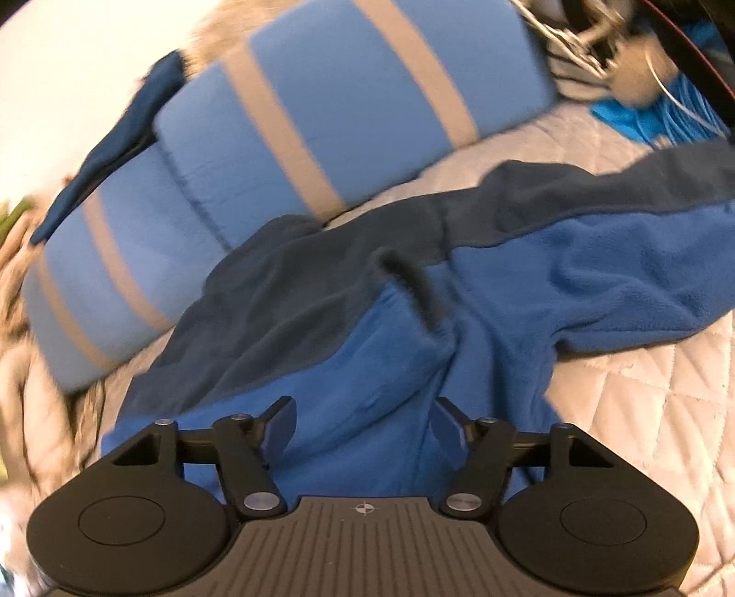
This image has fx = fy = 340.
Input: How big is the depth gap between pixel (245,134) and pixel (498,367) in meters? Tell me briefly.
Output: From the viewpoint, pixel (245,134) is farther than pixel (498,367) by approximately 0.222 meters.
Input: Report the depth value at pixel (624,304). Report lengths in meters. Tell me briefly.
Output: Pixel (624,304) sits 0.159 meters from the camera.
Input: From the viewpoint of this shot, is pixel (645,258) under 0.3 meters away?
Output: Yep.
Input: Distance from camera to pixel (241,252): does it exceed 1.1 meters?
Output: Nope.
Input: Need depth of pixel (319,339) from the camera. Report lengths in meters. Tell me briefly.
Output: The distance between the lens and pixel (319,339) is 0.291 meters.
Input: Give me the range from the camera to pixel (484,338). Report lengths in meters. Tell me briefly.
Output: The distance between the lens and pixel (484,338) is 0.209 meters.
